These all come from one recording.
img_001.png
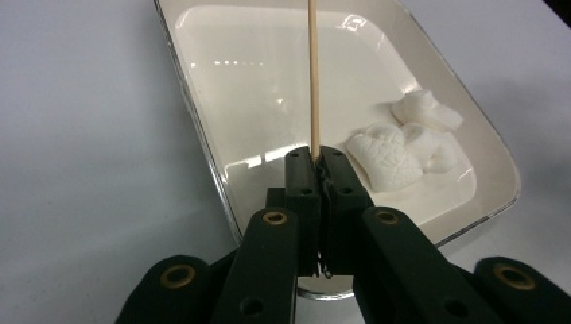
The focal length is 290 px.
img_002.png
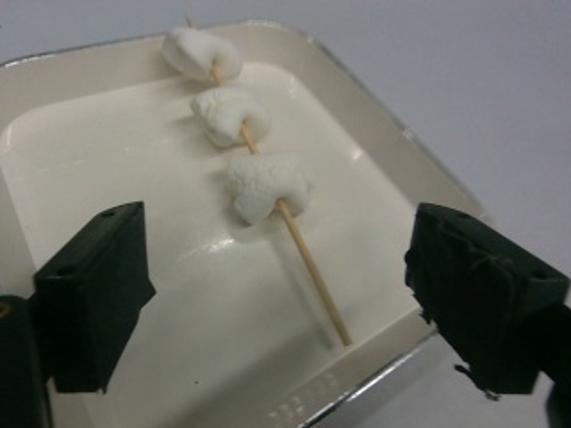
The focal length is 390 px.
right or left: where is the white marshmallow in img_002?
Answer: left
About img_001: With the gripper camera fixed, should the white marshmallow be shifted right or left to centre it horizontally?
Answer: left
